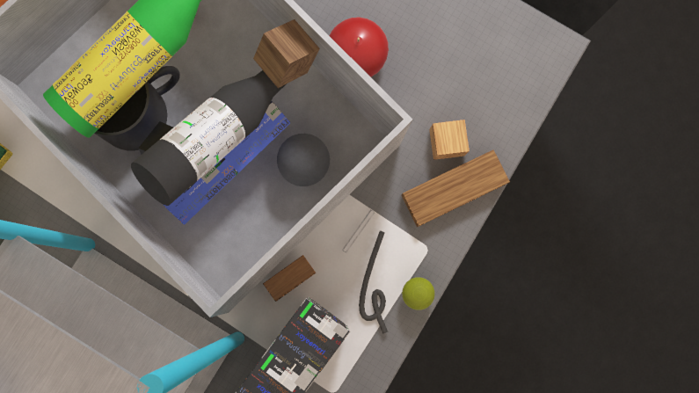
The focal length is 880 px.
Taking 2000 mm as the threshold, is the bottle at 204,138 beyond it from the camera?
No

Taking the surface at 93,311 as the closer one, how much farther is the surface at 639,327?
1004 mm

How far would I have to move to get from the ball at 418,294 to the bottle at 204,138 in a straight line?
319 mm

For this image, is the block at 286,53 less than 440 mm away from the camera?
No

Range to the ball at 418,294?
1049 mm

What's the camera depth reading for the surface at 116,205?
956 mm

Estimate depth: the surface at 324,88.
1110 mm

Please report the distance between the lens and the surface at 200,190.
1013 mm

